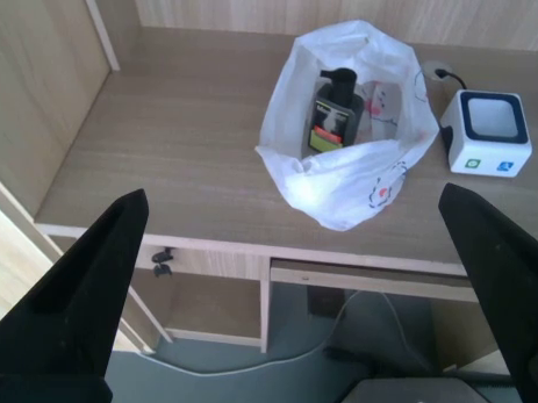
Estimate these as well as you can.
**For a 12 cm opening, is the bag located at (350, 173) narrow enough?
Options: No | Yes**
No

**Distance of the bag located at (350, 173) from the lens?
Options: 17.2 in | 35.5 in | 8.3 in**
17.2 in

